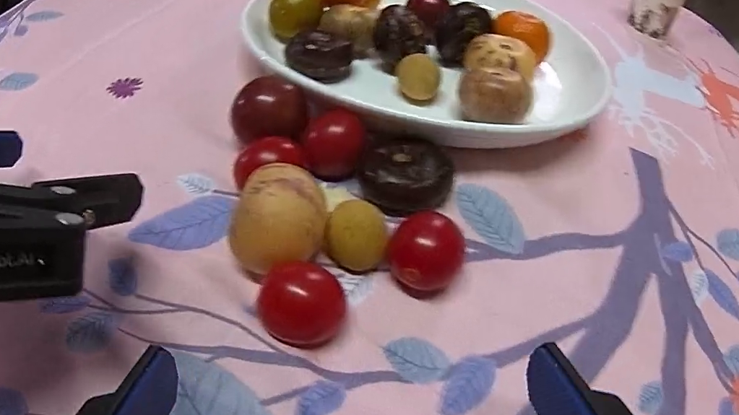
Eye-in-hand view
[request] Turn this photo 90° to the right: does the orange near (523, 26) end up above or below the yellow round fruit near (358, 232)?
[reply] below
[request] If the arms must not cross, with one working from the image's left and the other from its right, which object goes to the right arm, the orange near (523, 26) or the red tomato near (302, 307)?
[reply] the orange
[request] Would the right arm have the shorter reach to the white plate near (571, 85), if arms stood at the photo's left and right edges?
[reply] yes
